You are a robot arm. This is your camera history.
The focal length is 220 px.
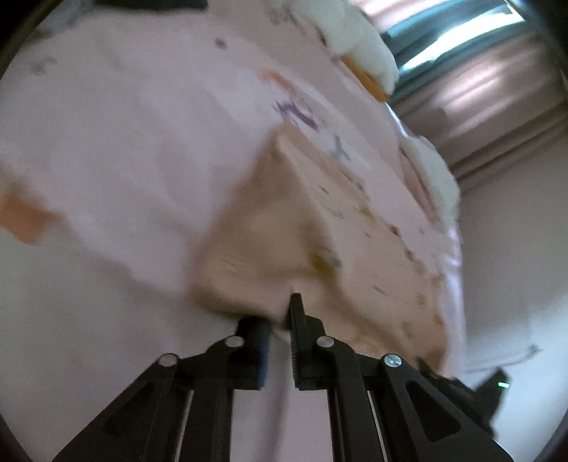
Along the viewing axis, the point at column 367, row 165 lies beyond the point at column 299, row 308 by 27 centimetres.
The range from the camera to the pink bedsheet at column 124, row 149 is 10 centimetres.
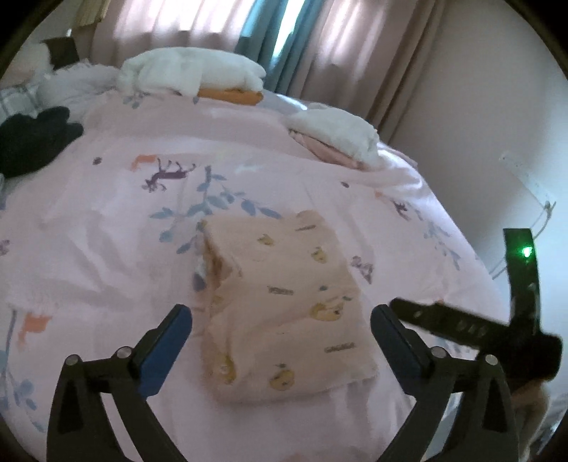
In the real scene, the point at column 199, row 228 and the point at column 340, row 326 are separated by 20 centimetres, point to point.
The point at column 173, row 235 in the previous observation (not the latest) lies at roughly 11 centimetres from the camera.
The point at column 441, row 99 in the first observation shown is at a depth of 82 centimetres.
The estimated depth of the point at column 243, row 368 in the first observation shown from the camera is 7 centimetres.
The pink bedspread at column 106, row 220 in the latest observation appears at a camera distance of 22 centimetres.
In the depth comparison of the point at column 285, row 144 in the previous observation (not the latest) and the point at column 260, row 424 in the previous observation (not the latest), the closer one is the point at column 260, row 424 in the previous observation (not the latest).
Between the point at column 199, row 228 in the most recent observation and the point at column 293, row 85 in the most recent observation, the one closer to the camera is the point at column 199, row 228 in the most recent observation.
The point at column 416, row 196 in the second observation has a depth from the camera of 66 centimetres.
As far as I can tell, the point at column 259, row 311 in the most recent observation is 17 centimetres from the camera.
